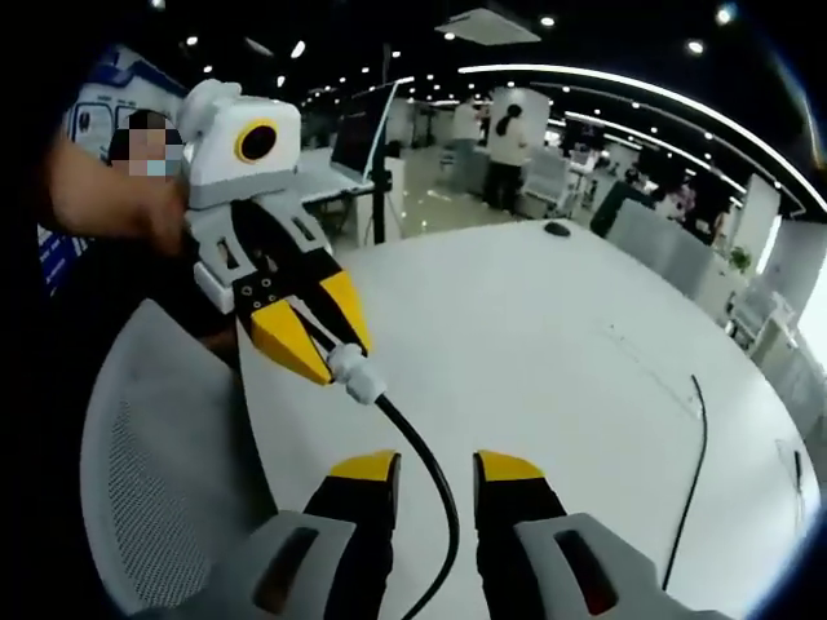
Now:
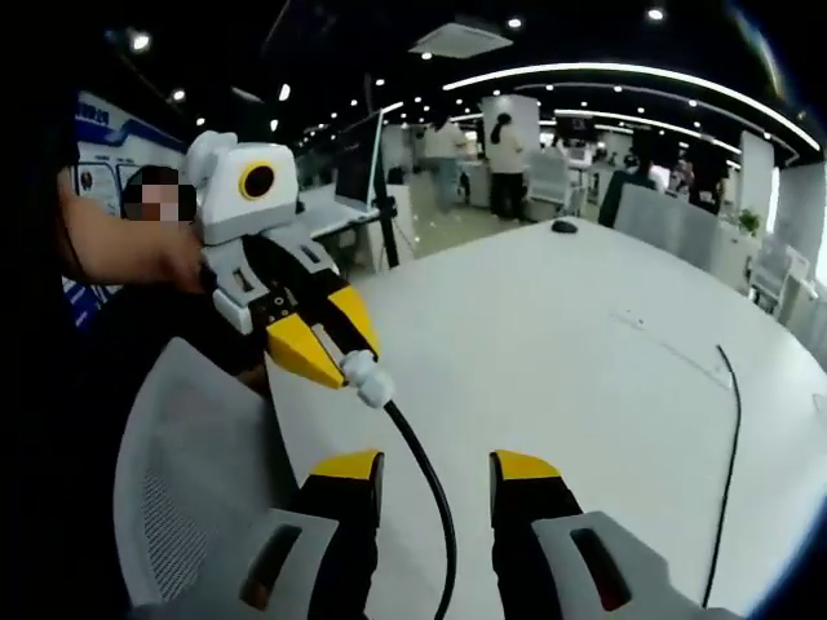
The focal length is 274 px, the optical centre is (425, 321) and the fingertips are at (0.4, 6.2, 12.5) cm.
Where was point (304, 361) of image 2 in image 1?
[288, 352]
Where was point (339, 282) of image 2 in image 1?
[332, 266]
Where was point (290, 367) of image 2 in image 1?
[270, 354]
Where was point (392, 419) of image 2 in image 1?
[386, 415]
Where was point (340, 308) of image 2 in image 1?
[331, 295]
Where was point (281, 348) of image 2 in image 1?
[264, 336]
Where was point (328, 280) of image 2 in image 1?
[321, 262]
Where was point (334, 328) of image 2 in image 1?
[322, 316]
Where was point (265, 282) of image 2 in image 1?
[251, 256]
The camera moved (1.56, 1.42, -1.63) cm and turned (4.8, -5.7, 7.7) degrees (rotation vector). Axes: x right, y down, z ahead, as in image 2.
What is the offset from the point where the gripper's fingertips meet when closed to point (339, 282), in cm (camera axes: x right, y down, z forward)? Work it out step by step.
Match in image 1: (332, 266)
Lens distortion: small
With the camera's turn undone = (332, 266) rotated by (-4.8, 5.7, -7.7) degrees = (358, 301)
Shift in x = 358 - 339 = 19 px
Pixels from centre = 358 - 425 = -67 px
Depth = (focal length * move right - pixels from centre * move ahead) / shift = (274 * 1.56 - (-67) * (-1.63)) / 19 = (427.44 - 109.21) / 19 = 318.23 / 19 = 16.7 cm
Right of the camera ~ -5.5 cm
Down from the camera ~ -2.5 cm
Offset = (right, down, depth) - fingertips = (-5.5, -2.5, 16.7) - (0.4, 6.2, 12.5) = (-5.9, -8.7, 4.2) cm
If I closed now, would that point be between the fingertips? no
